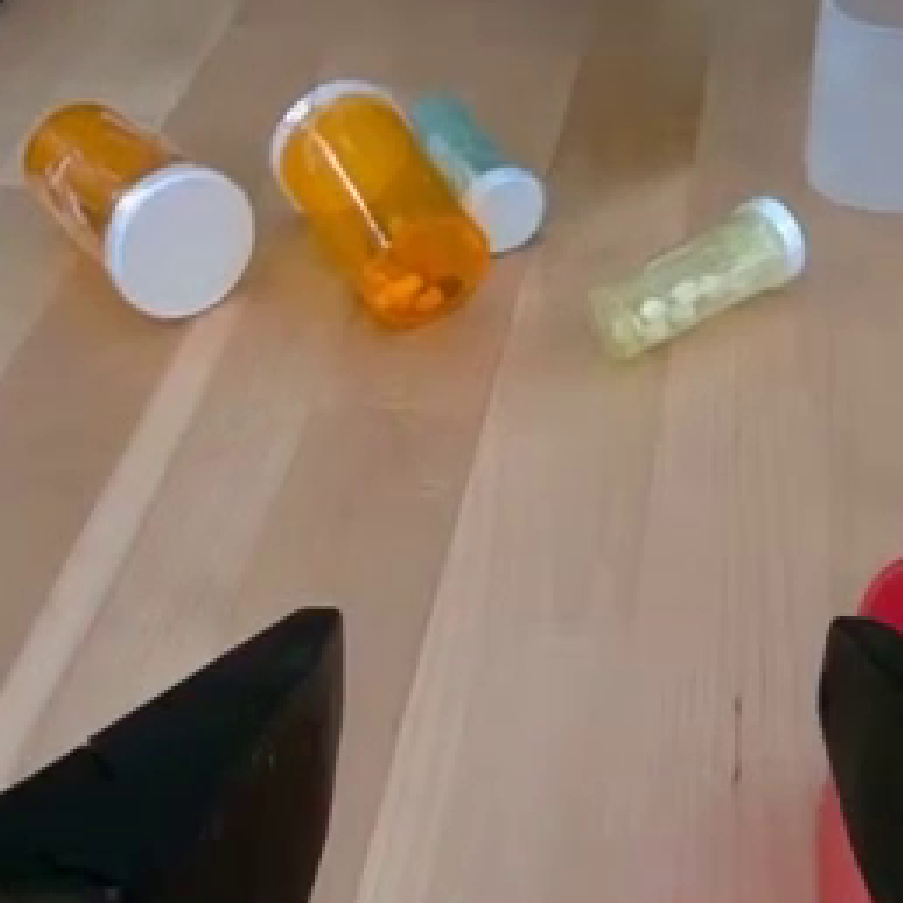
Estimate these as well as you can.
1. After rotating the image 180 degrees, does the white cap seen at column 176, row 236 appear to the left of the translucent orange medicine bottle seen at column 362, row 183?
No
2. If a laser pointer held at the translucent orange medicine bottle seen at column 362, row 183 put its dot on the white cap seen at column 176, row 236, in which direction across the image was it shining, right or left?
Left
